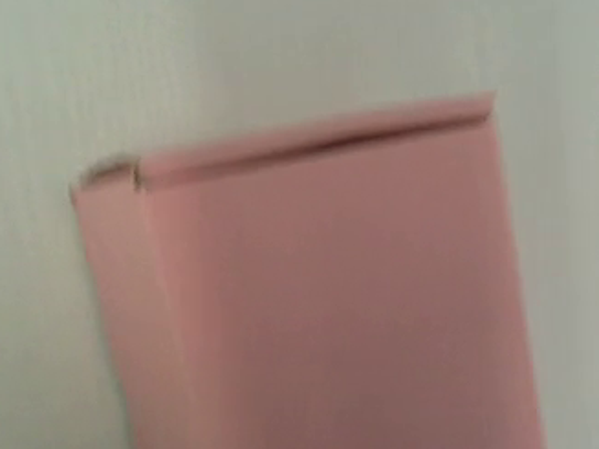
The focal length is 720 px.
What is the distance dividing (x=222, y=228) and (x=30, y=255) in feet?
0.19

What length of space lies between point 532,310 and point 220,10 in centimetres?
15.2

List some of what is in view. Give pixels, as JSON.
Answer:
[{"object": "paper box", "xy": [323, 435]}]

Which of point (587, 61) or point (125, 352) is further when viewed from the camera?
point (587, 61)

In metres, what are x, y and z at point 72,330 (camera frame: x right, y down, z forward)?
(-0.055, 0.026, 0.177)

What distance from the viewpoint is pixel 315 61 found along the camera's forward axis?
21.7 centimetres

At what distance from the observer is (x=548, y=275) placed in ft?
0.88

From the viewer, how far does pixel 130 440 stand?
182mm

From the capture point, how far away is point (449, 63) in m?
0.24

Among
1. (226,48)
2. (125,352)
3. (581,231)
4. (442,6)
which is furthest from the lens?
(581,231)

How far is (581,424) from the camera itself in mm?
274

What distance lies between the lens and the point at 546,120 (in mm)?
269

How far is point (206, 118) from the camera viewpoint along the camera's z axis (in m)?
0.20

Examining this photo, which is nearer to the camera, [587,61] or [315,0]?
[315,0]

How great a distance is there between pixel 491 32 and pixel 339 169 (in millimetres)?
131

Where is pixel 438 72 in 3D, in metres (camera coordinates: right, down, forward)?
(0.047, -0.050, 0.242)

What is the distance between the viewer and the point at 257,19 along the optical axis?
0.21 m
